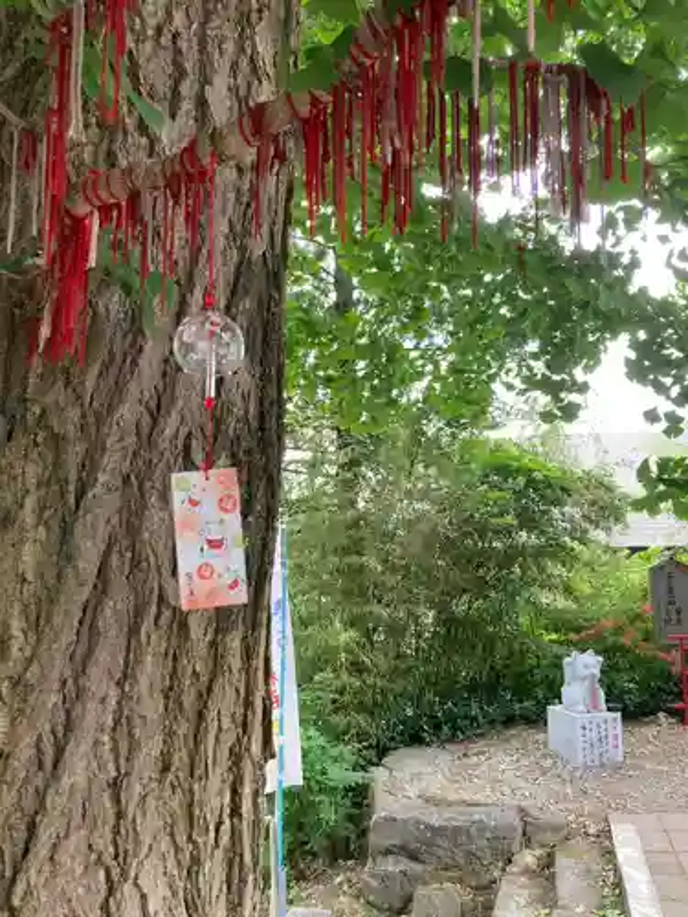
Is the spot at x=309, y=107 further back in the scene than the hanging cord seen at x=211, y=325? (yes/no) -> No.
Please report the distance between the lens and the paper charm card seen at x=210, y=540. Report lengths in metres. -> 1.537
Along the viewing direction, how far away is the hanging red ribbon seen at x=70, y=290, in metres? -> 1.419
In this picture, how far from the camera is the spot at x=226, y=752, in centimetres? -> 155.0
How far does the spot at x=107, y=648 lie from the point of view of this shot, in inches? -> 58.7
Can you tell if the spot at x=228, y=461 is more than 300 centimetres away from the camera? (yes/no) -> No.
